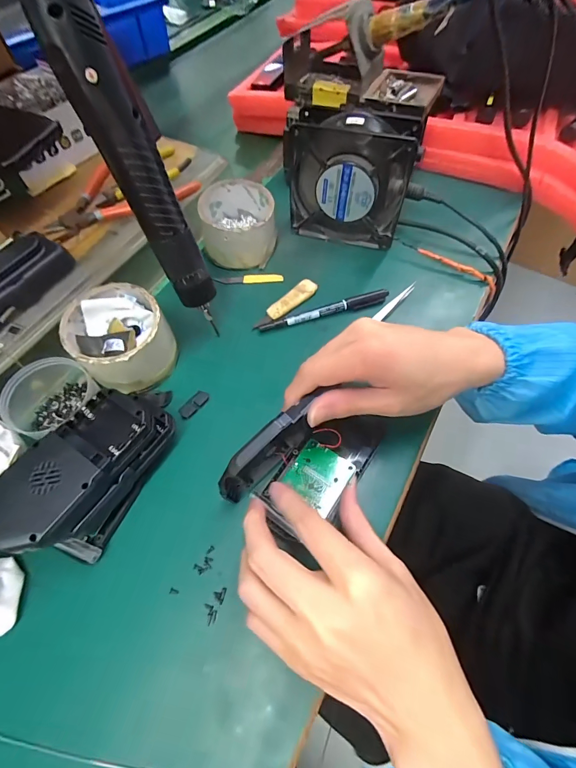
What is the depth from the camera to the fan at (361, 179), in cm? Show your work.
Opposite edges: (355, 108), (354, 244)
Physical span parallel to the image plane ≈ 14.5 cm
Span in the image = √((355 − 354)² + (244 − 108)²) = 136 px
Focal length ≈ 350 px
Distance from the camera = focal length × physical span ÷ span in the image = 350 × 14.5 ÷ 136 = 37.3 cm
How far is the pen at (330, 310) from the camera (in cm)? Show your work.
Opposite edges: (257, 329), (389, 294)
Physical span parallel to the image plane ≈ 13.9 cm
Span in the image = √((389 − 257)² + (329 − 294)²) = 137 px
Distance from the camera = focal length × physical span ÷ span in the image = 350 × 13.9 ÷ 137 = 35.5 cm
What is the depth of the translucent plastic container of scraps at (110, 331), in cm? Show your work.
Opposite edges: (59, 337), (175, 337)
Physical span parallel to the image plane ≈ 10.3 cm
Span in the image = 175 − 59 = 116 px
Distance from the camera = focal length × physical span ÷ span in the image = 350 × 10.3 ÷ 116 = 31.1 cm
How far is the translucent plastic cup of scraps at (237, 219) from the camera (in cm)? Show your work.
Opposite edges: (237, 178), (237, 270)
Physical span parallel to the image plane ≈ 10.3 cm
Span in the image = 270 − 178 = 92 px
Distance from the camera = focal length × physical span ÷ span in the image = 350 × 10.3 ÷ 92 = 39.2 cm
